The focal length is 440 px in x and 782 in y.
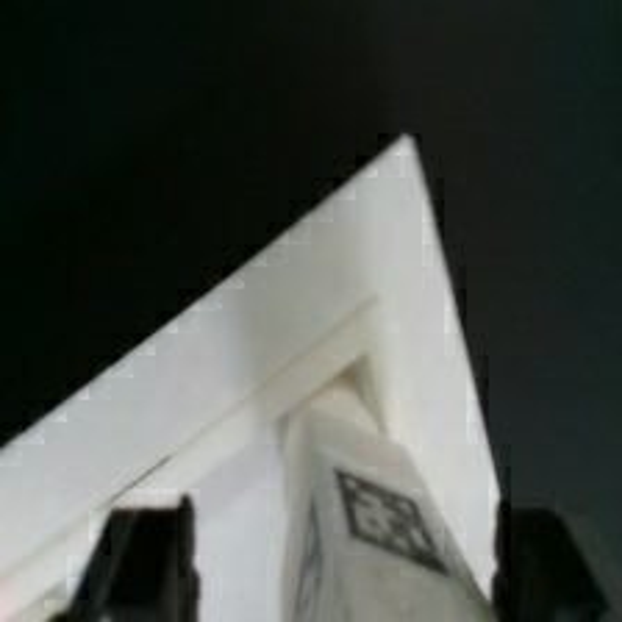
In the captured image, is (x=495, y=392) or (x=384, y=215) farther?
(x=495, y=392)

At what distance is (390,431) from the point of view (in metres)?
0.14

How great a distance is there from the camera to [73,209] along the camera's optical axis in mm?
154

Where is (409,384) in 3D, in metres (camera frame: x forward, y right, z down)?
(0.135, 0.029, 0.014)

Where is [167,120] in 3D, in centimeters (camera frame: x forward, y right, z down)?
(15.4, -5.2, -3.6)

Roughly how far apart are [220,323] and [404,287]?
5.6 cm

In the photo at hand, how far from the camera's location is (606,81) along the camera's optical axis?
16.1cm

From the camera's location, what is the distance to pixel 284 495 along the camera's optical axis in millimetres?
160

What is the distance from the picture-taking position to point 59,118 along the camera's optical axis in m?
0.15

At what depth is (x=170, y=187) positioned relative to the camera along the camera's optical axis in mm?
155

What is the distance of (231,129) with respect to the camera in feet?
0.51

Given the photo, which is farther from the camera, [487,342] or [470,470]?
[487,342]

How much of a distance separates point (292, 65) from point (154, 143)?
0.167 ft

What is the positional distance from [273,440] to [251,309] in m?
0.04

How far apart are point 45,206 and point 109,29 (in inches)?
1.63

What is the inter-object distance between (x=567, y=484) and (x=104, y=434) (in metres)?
0.17

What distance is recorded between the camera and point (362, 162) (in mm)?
158

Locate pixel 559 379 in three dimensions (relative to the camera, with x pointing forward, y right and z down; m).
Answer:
(0.167, 0.092, 0.016)

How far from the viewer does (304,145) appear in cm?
15.7

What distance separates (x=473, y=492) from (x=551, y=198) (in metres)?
0.07

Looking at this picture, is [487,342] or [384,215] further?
[487,342]
